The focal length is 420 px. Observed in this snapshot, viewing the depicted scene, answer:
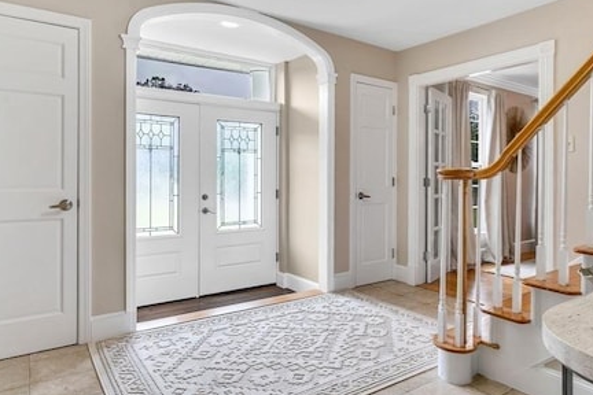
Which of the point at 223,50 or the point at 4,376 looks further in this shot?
the point at 223,50

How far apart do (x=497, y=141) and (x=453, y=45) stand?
82.0 inches

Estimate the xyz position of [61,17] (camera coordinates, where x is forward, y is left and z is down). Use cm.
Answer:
(274, 146, -113)

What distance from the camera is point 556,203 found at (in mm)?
2939

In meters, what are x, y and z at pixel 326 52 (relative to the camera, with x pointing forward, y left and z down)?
(3.85, -0.29, -1.36)

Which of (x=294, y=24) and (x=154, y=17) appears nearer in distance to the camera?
(x=154, y=17)

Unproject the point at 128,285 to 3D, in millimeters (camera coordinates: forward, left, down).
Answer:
(3004, 1139, 606)

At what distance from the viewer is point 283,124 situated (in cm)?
444

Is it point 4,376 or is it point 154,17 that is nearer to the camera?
point 4,376

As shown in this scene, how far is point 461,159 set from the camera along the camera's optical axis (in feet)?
15.6

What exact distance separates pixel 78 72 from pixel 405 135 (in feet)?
9.55

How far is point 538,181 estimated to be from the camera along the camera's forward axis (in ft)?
7.62

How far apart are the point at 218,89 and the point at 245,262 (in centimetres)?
180

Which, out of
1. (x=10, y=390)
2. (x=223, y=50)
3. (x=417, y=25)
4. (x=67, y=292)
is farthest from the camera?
(x=223, y=50)

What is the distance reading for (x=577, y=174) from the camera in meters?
2.78

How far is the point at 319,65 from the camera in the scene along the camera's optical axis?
12.8 feet

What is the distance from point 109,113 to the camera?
9.52ft

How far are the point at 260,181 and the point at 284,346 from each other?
2.06 m

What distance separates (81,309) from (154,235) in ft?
3.71

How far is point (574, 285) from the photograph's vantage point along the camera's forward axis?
5.82ft

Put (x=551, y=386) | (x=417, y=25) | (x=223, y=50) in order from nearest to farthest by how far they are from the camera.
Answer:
(x=551, y=386) → (x=417, y=25) → (x=223, y=50)

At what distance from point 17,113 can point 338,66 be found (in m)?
2.56

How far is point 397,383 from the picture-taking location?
218cm
